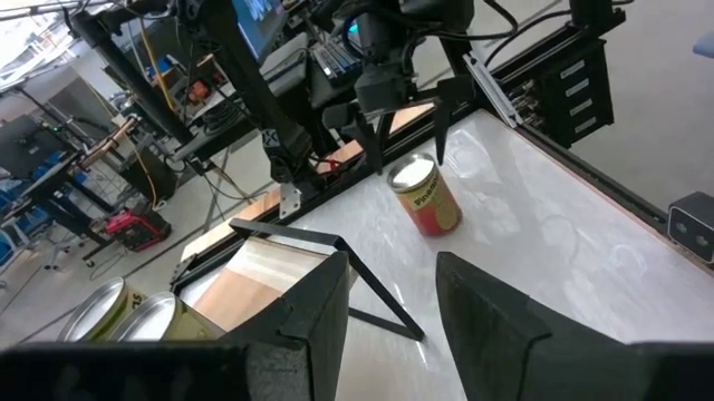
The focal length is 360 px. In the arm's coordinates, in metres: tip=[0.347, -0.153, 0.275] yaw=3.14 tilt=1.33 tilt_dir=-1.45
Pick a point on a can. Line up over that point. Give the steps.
Can: at (415, 178)
Spot straight below the gripper: below the picture
Offset right in the picture ≈ -0.021 m
Offset up in the picture ≈ 0.305 m
Picture right, in the arm's axes = (cos(yaw), sin(yaw)) = (cos(3.14), sin(3.14)) = (-1.000, 0.002)
Picture up, in the arm's axes = (-sin(yaw), cos(yaw)) = (-0.002, -1.000)
Move = offset right × picture right + offset up × picture up = -0.021 × (-1.000, 0.002) + 0.305 × (-0.002, -1.000) = (0.020, -0.305) m
Goal = tip + move = (0.347, -0.153) + (0.020, -0.305) = (0.367, -0.458) m
Length of the move = √(0.020² + (-0.305)²) = 0.306 m
Lined up before the move (within 0.02 m)? 0.306 ≥ 0.02, so no
